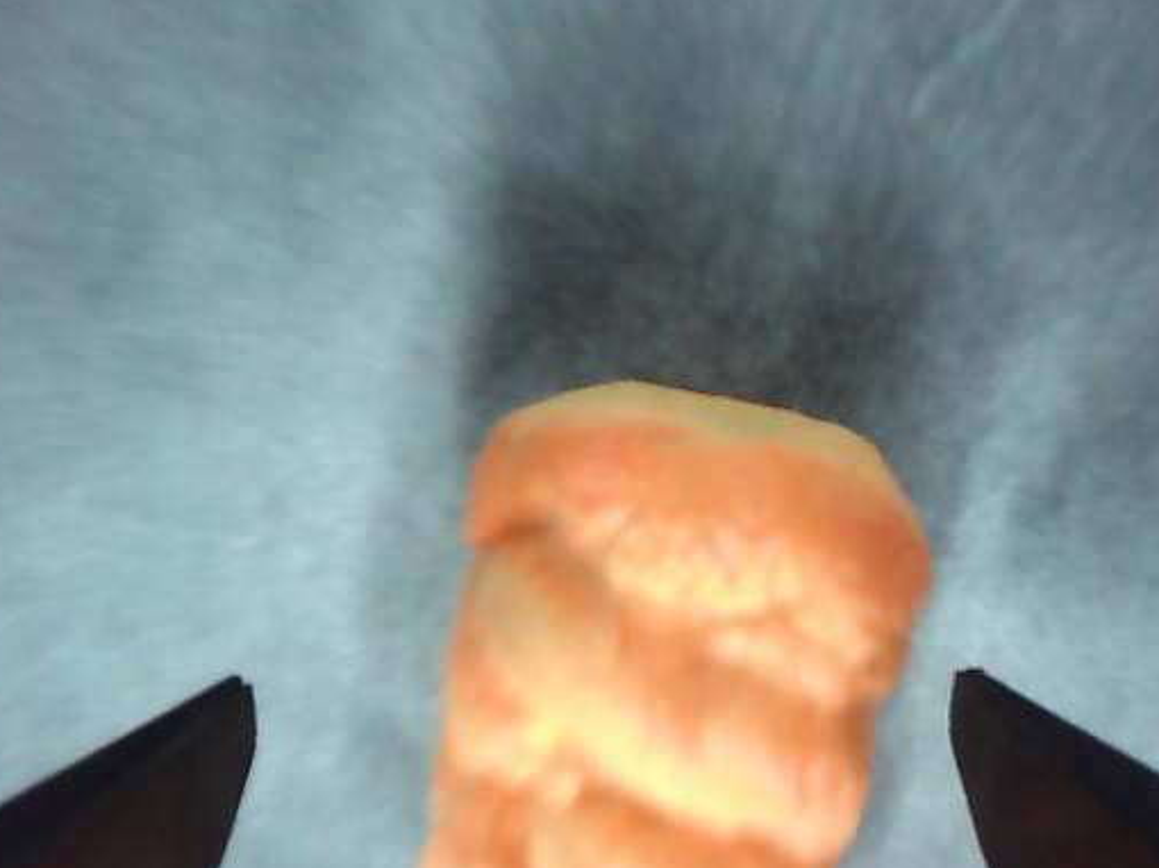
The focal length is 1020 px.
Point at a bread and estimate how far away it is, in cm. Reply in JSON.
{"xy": [664, 691], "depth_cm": 10.4}
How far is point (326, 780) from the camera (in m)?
0.179
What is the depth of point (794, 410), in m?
0.147
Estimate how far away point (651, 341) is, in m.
0.148
